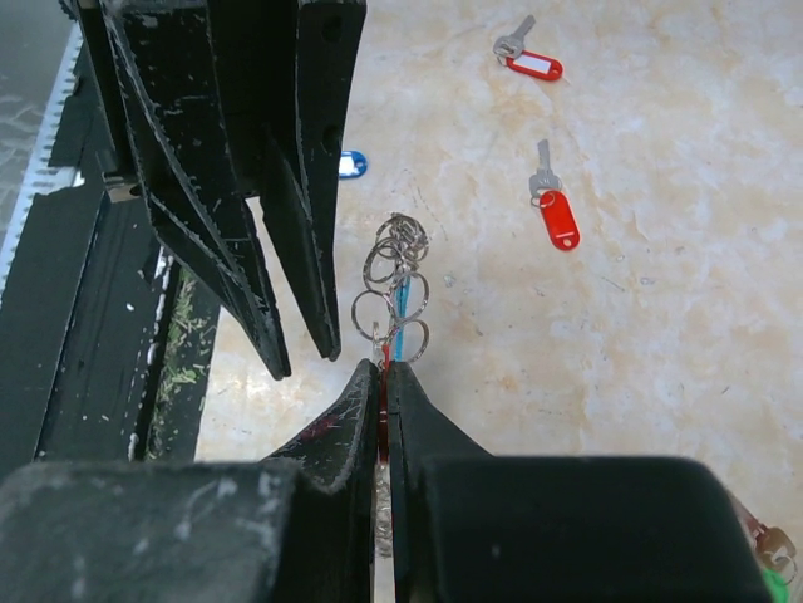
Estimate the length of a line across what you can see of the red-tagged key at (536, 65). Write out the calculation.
Physical size ≈ 4.6 cm
Edges: (507, 58), (561, 72)
Size in pixels = sqrt((561 - 507)^2 + (72 - 58)^2) = 56 px
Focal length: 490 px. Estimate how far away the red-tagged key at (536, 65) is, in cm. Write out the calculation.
Distance from the camera = focal length * physical size / size in pixels = 490 * 4.6 / 56 = 40.2 cm
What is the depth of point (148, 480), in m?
0.033
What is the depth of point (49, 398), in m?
0.328
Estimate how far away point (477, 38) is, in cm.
42.2
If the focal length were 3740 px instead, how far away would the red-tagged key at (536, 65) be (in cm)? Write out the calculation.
Distance from the camera = focal length * physical size / size in pixels = 3740 * 4.6 / 56 = 307.2 cm
